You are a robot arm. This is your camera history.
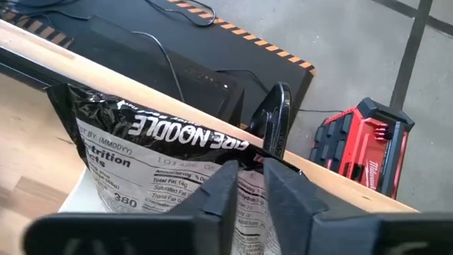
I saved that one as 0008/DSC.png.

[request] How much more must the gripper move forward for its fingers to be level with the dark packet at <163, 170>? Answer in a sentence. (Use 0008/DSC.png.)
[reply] Measured along the approach axis, the fingertips are short of the dark packet at <163, 170> by 0.5 centimetres.
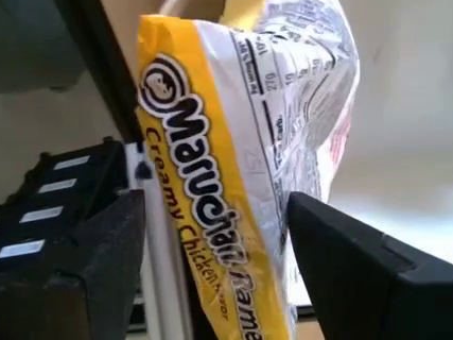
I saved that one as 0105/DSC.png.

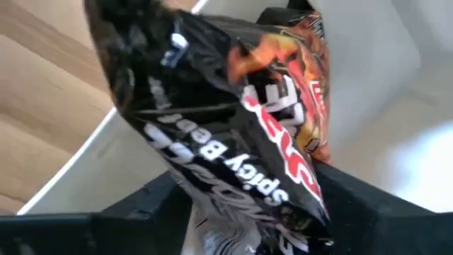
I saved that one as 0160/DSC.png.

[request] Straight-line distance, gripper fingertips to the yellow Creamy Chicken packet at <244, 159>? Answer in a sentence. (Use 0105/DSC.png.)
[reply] The straight-line distance between the gripper tips and the yellow Creamy Chicken packet at <244, 159> is 2.8 centimetres.
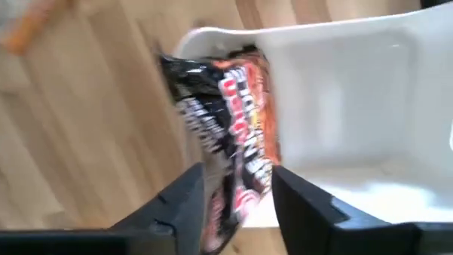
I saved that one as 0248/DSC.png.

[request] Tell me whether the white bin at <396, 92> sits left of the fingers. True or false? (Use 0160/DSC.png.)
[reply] false
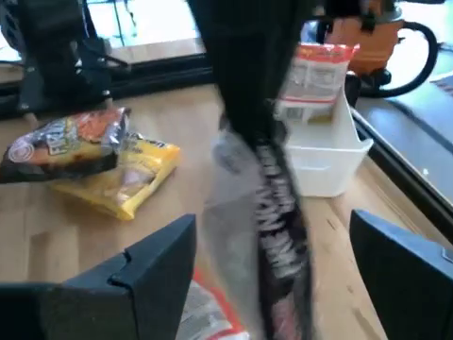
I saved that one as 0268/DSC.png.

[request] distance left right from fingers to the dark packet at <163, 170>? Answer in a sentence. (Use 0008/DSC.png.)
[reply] Measured left/right from the fingertips, the dark packet at <163, 170> sits 4.5 centimetres left.
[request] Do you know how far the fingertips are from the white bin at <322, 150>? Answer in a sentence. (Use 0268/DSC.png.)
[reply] The white bin at <322, 150> sits 20.8 centimetres from the gripper's fingertips.
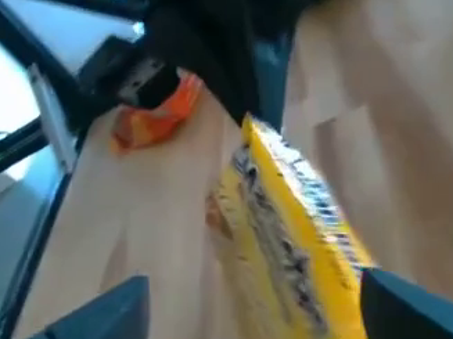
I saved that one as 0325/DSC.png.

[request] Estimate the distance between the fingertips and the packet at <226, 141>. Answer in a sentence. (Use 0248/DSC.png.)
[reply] The distance from the fingertips to the packet at <226, 141> is 2.7 centimetres.
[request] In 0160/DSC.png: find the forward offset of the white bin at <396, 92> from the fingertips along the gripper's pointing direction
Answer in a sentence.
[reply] Measured along the approach axis, the fingertips are short of the white bin at <396, 92> by 5.3 centimetres.
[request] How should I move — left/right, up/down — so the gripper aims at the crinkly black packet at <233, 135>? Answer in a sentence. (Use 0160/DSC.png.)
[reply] Before approaching the crinkly black packet at <233, 135>, the arm must first move 1.0 centimetres left and 3.2 centimetres up.
